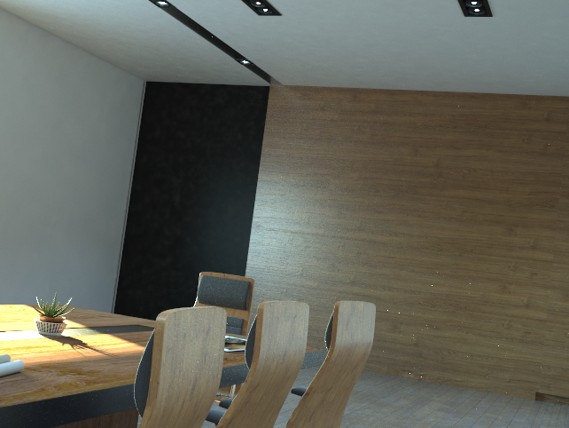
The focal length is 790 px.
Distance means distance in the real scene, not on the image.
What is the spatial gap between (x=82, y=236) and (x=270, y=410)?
8.80m

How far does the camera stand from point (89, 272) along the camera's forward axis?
11115 mm

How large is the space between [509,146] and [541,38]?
94.5 inches

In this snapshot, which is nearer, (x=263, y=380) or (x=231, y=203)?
(x=263, y=380)

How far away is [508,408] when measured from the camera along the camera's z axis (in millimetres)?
8448

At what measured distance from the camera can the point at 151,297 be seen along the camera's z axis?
11.5 m

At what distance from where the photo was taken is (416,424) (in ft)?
22.3

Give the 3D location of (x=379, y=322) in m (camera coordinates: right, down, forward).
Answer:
(1.24, 1.41, 10.19)

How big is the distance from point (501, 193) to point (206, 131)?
14.1ft

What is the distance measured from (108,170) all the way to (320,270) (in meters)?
3.41

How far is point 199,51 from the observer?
9761mm

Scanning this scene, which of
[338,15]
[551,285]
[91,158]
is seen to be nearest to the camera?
[338,15]

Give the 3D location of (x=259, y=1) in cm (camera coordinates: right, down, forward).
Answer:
(-24, -205, 759)

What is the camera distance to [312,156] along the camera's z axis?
10.8 metres

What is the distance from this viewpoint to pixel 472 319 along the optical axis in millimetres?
9771

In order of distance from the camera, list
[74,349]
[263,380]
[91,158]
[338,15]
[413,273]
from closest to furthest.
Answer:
[263,380]
[74,349]
[338,15]
[413,273]
[91,158]

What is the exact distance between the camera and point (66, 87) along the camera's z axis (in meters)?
10.3

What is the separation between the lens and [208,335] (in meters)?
1.71

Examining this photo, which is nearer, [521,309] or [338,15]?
[338,15]

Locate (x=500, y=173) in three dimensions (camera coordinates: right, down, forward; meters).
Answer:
(2.70, -0.51, 9.84)

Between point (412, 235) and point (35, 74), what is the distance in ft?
16.9

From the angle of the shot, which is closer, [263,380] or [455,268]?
[263,380]

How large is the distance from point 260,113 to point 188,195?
1603 mm
